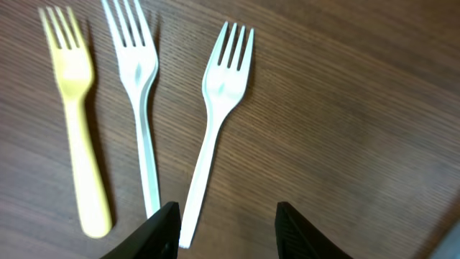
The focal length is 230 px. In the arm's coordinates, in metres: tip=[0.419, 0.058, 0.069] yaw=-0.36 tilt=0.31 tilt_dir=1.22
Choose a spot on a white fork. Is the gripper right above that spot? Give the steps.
White fork: pixel (224, 79)
Where the gripper would land: (229, 160)
Gap right in the picture ≈ -0.003 m
Gap up in the picture ≈ 0.057 m
Picture right, in the arm's axes = (cos(yaw), sin(yaw)) = (cos(-0.36), sin(-0.36)) = (0.936, -0.352)
Picture up, in the arm's axes = (-sin(yaw), cos(yaw)) = (0.352, 0.936)
Move = gap right × picture right + gap up × picture up = -0.003 × (0.936, -0.352) + 0.057 × (0.352, 0.936) = (0.017, 0.054) m
Target = tip + move = (0.419, 0.058) + (0.017, 0.054) = (0.436, 0.112) m
Length of the move = √(0.017² + 0.054²) = 0.057 m
Lined up (within 0.02 m)? 0.057 ≥ 0.02, so no
